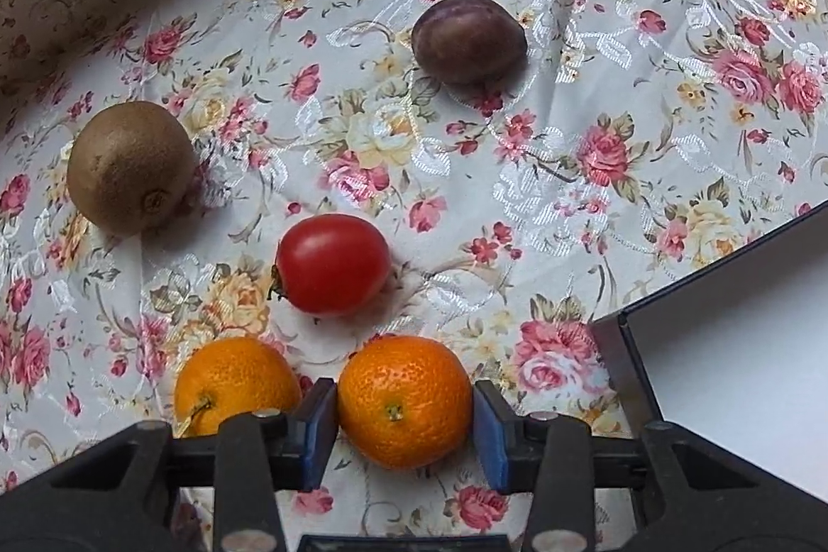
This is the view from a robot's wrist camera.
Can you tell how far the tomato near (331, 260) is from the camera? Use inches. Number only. 6.4
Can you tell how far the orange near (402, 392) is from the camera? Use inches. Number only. 4.9
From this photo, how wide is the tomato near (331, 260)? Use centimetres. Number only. 3.7
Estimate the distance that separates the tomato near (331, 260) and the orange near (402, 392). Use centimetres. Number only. 5.4
